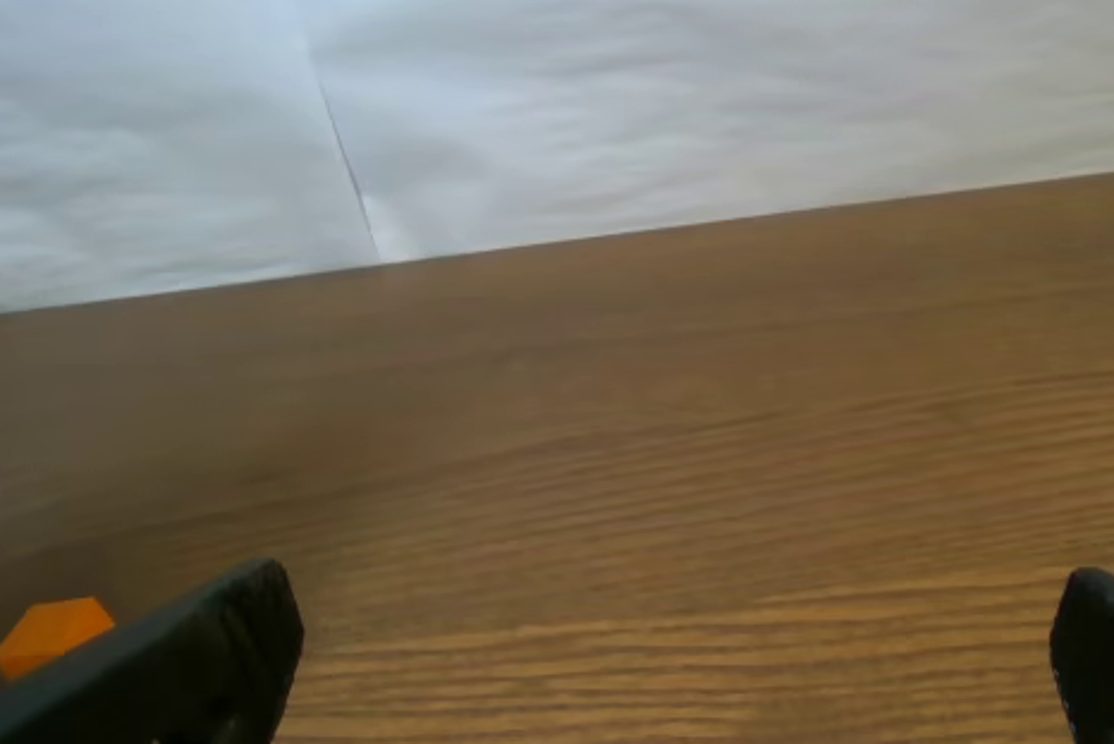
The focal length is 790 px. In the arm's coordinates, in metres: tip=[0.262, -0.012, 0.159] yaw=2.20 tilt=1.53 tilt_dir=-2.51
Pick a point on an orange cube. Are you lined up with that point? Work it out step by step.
Orange cube: at (56, 632)
Spot straight below the gripper: below the picture
Gap right in the picture ≈ -0.263 m
Gap up in the picture ≈ 0.133 m
Picture right, in the arm's axes = (cos(yaw), sin(yaw)) = (cos(2.20), sin(2.20)) = (-0.589, 0.808)
Picture up, in the arm's axes = (-sin(yaw), cos(yaw)) = (-0.808, -0.589)
Move = gap right * picture right + gap up * picture up = -0.263 * (-0.589, 0.808) + 0.133 * (-0.808, -0.589) = (0.047, -0.291) m
Target = tip + move = (0.262, -0.012) + (0.047, -0.291) = (0.309, -0.303) m
Distance to move = sqrt(0.047^2 + (-0.291)^2) = 0.295 m
Lined up (within 0.02 m)? 0.295 >= 0.02, so no
